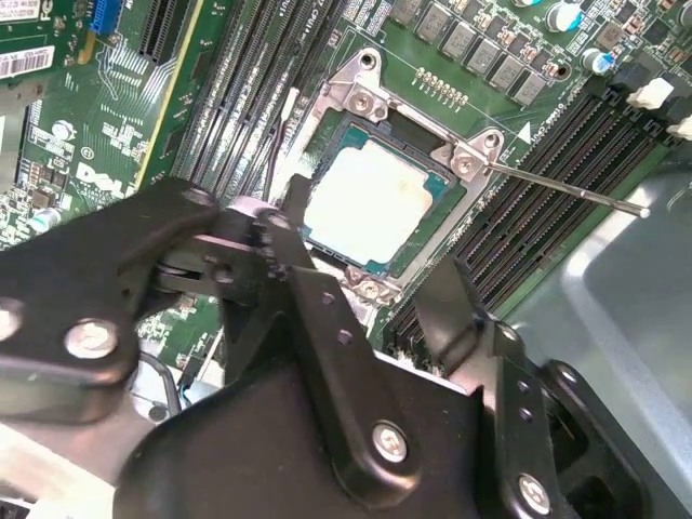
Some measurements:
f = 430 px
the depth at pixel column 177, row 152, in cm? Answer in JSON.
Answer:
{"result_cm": 17.0}
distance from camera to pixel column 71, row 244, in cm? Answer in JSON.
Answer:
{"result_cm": 7.1}
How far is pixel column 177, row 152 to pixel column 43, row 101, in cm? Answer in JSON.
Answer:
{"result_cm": 5.5}
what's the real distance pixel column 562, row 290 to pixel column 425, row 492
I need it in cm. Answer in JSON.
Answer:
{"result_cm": 15.2}
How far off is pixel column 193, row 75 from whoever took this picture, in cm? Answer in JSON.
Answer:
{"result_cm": 14.0}
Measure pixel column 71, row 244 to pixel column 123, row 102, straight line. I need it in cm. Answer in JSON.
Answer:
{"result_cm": 11.8}
